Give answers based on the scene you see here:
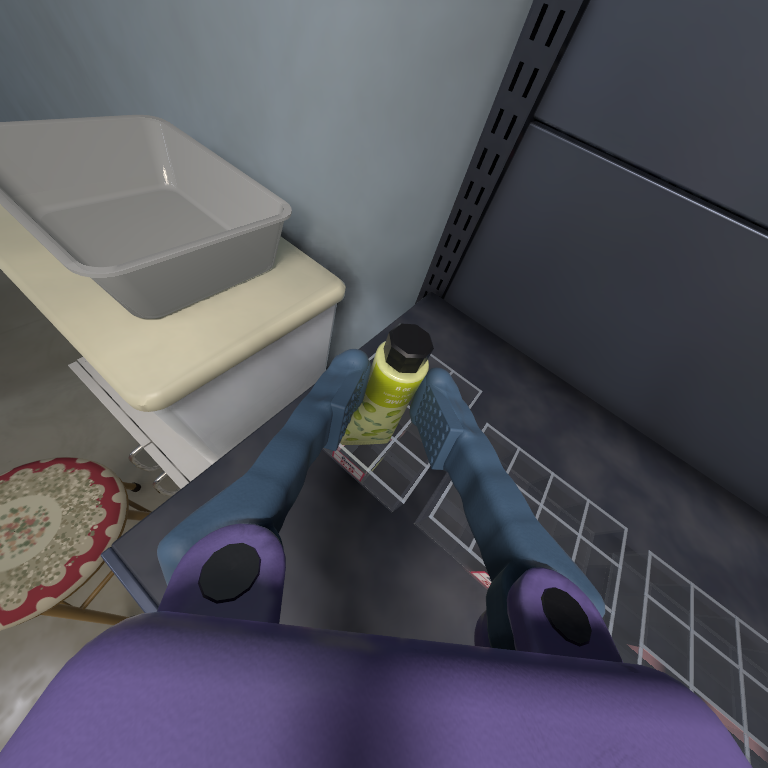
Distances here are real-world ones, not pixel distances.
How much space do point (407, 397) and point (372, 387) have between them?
0.016 metres

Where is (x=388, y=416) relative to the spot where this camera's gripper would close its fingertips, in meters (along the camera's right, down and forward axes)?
(-0.001, 0.016, 0.007)

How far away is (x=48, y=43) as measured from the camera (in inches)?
26.82

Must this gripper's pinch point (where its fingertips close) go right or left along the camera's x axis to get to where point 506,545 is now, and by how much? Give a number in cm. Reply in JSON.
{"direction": "right", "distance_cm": 2.8}

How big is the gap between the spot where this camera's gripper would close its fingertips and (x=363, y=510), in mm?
110

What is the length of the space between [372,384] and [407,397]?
0.055 ft

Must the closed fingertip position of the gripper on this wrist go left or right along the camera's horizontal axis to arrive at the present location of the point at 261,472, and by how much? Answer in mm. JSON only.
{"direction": "left", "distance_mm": 33}

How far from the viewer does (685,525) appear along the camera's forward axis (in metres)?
0.248

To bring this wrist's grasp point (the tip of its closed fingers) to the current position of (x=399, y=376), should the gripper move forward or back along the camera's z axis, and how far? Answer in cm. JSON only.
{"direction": "back", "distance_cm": 2.3}

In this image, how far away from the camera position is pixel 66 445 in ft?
3.400

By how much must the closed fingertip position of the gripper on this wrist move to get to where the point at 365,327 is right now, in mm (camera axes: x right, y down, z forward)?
(-41, -117, 445)

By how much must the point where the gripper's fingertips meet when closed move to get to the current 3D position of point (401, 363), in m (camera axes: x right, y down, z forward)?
(0.003, -0.009, -0.029)

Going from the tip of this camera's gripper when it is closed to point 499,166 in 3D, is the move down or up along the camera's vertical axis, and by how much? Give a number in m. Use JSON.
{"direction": "up", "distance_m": 0.187}

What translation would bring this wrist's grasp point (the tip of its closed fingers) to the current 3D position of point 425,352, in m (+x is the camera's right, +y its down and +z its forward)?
(0.012, -0.013, -0.030)

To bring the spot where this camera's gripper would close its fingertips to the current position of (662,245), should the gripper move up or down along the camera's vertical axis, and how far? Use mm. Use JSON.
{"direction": "up", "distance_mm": 108}

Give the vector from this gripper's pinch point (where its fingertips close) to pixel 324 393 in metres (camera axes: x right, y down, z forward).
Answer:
(-0.025, 0.003, -0.033)

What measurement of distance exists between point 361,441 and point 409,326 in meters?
0.106

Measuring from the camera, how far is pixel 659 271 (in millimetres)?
227

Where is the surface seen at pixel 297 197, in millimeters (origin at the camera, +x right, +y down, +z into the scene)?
(-149, -321, 486)

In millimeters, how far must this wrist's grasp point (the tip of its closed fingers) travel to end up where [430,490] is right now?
119
